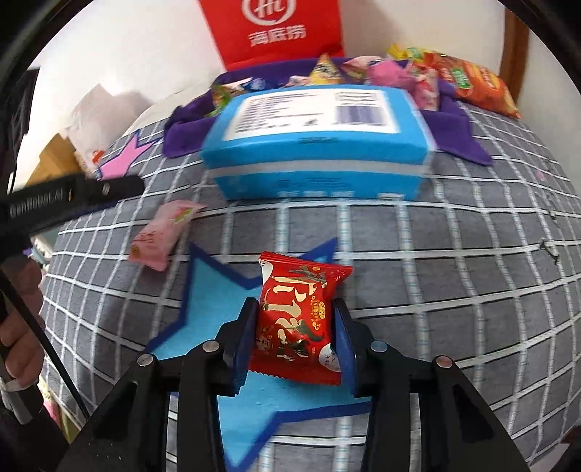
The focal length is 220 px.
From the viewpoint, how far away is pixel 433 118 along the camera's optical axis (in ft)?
0.515

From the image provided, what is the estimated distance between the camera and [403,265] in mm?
130

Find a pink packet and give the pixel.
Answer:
[163,234]

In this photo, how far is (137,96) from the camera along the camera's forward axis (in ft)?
1.311

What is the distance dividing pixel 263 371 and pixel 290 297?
0.137 ft

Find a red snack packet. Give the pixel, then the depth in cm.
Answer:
(300, 320), 10.0 cm

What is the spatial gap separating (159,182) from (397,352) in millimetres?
269

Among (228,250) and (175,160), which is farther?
(175,160)

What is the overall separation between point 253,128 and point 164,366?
5.58 inches

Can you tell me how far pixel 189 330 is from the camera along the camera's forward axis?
0.125 m

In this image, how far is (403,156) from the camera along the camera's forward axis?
116 mm

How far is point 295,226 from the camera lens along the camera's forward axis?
0.154 meters

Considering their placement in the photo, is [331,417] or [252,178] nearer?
[331,417]

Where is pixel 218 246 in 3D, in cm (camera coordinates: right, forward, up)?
(-5.6, 15.8, 0.0)

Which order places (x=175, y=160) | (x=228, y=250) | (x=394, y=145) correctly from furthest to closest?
1. (x=175, y=160)
2. (x=228, y=250)
3. (x=394, y=145)

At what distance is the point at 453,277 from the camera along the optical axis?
0.117 m

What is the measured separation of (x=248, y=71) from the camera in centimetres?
29.2

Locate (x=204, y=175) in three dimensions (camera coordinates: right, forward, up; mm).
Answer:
(-90, 203, 71)

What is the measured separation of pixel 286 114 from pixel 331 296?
0.392 feet
